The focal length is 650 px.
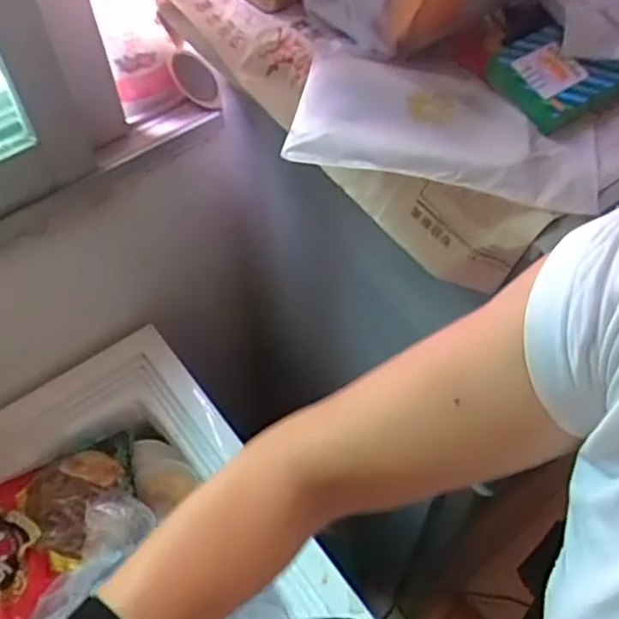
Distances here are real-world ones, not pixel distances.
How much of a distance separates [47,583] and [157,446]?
0.229 meters

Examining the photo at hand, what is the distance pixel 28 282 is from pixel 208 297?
281 millimetres

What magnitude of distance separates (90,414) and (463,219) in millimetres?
655

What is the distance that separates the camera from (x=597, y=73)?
0.462 m

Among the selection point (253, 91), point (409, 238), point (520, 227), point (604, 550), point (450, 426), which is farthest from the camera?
point (253, 91)

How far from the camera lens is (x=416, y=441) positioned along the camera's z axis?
0.343 meters

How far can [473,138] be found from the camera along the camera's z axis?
44.9cm

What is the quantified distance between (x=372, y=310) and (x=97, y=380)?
0.408m

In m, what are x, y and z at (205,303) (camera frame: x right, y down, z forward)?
(-0.161, -0.009, 1.006)

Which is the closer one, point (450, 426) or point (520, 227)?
point (450, 426)

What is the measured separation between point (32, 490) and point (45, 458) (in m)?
0.049

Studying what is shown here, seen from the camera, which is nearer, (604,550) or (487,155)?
(604,550)

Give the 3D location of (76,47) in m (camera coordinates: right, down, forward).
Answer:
(-0.254, -0.286, 0.712)

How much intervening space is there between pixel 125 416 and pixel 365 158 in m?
0.649

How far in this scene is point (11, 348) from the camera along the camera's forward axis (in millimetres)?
840

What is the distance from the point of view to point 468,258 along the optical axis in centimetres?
45.4

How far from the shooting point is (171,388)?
92.2cm

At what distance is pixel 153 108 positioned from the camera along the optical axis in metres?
0.847

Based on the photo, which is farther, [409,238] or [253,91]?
[253,91]

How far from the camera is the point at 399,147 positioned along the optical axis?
438 millimetres

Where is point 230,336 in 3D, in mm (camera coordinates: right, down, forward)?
(-127, 43, 1044)

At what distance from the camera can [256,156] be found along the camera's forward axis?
0.908 meters

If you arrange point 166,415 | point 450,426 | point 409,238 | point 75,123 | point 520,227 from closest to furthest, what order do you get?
point 450,426 → point 520,227 → point 409,238 → point 75,123 → point 166,415
